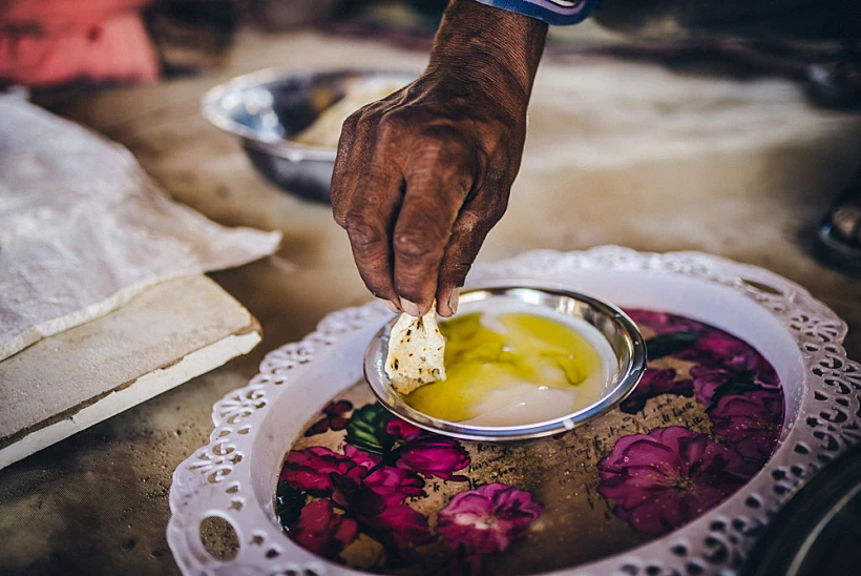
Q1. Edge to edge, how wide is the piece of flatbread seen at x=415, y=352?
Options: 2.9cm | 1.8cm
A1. 2.9cm

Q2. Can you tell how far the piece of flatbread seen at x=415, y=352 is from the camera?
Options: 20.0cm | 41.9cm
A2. 41.9cm

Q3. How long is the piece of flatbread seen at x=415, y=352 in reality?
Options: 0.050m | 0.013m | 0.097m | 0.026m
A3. 0.050m

